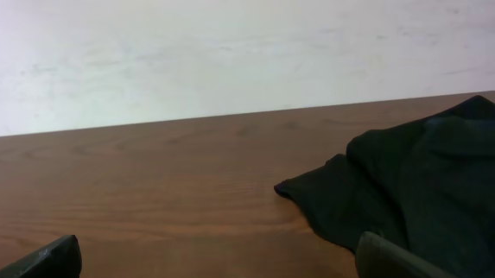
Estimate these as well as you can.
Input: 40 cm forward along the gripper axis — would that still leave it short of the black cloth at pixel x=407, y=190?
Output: no
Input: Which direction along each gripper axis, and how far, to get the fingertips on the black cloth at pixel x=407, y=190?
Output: right 20.7 cm, down 9.0 cm, forward 18.9 cm
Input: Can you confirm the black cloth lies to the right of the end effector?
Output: yes
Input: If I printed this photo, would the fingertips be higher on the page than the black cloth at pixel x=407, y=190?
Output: no
